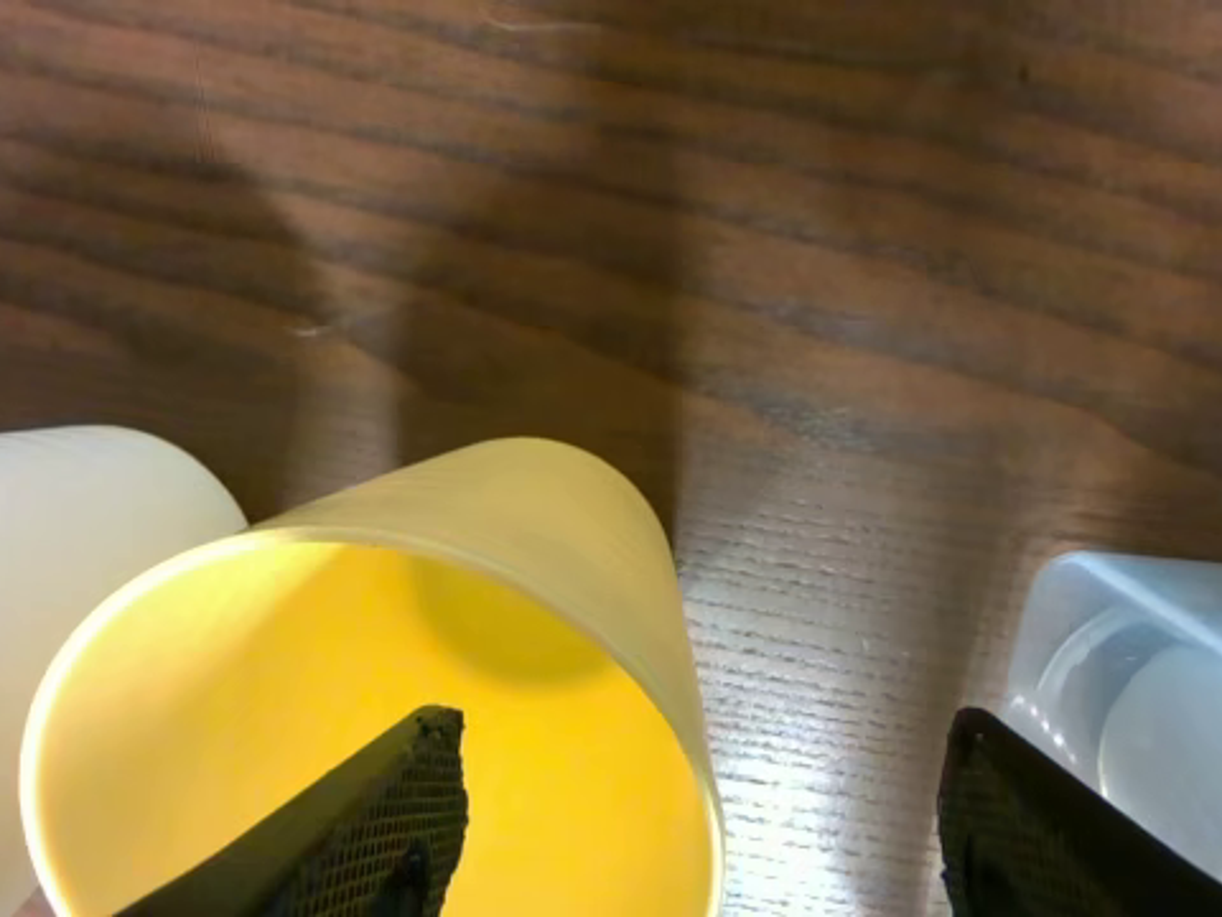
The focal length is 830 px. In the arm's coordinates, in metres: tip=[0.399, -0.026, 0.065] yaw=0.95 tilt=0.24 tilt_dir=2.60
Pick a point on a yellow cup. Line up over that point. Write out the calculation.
Yellow cup: pixel (515, 564)
Where the gripper would land: (692, 546)
Gap right in the picture ≈ -0.017 m
Gap up in the picture ≈ 0.024 m (measured in the arm's xy plane; from this camera angle, the point appears below the landing spot)
Picture right, in the arm's axes = (cos(yaw), sin(yaw)) = (cos(0.95), sin(0.95)) = (0.582, 0.813)
Picture up, in the arm's axes = (-sin(yaw), cos(yaw)) = (-0.813, 0.582)
Move = gap right × picture right + gap up × picture up = -0.017 × (0.582, 0.813) + 0.024 × (-0.813, 0.582) = (-0.029, 0.000) m
Goal = tip + move = (0.399, -0.026) + (-0.029, 0.000) = (0.370, -0.026) m
Distance to move = √((-0.029)² + 0.000²) = 0.029 m
Lined up before moving (within 0.02 m)? 0.029 ≥ 0.02, so no
